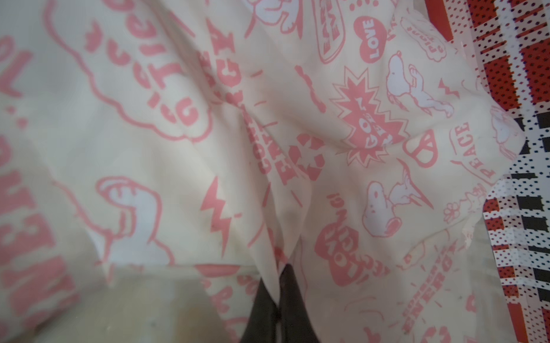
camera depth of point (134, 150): 6.8 centimetres.
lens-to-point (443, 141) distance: 15.5 centimetres.
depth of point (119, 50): 6.6 centimetres.
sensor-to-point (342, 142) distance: 13.0 centimetres.
